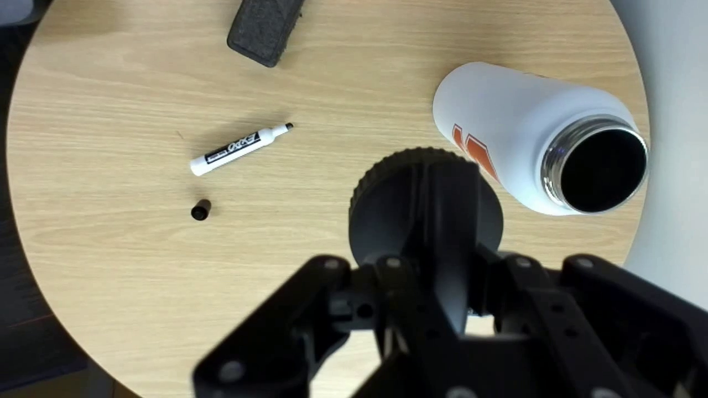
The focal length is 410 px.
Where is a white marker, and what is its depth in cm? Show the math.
Position in the image: (241, 147)
Opposite edges: (191, 170), (291, 123)
Size in pixels = √((291 - 191)² + (170 - 123)²) = 110 px
Real size ≈ 11.9 cm
Distance = focal length × real size / size in pixels = 410 × 11.9 / 110 = 44.4 cm
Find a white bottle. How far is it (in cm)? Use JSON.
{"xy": [544, 129], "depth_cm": 25.3}
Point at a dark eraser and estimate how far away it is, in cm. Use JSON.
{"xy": [266, 17], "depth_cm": 37.8}
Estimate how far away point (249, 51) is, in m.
0.388
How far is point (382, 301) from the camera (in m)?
0.109
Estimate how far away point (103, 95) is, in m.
0.417
